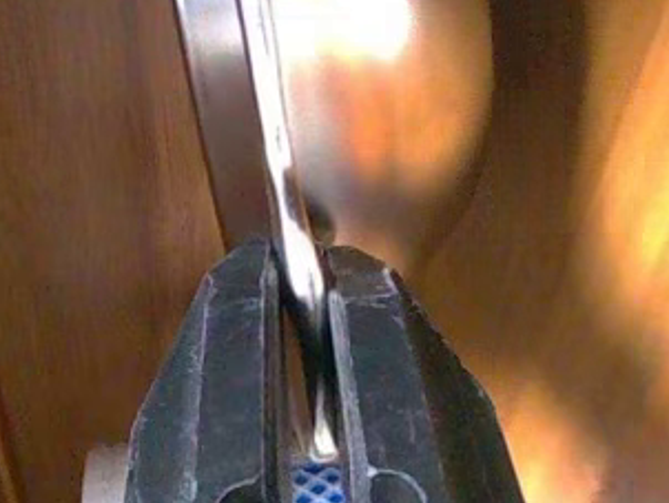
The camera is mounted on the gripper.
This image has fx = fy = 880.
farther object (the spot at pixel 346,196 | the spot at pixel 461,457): spot at pixel 346,196
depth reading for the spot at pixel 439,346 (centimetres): 9.1
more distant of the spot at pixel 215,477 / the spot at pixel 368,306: spot at pixel 368,306
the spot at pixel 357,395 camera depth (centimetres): 8.2
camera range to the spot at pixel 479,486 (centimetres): 7.7
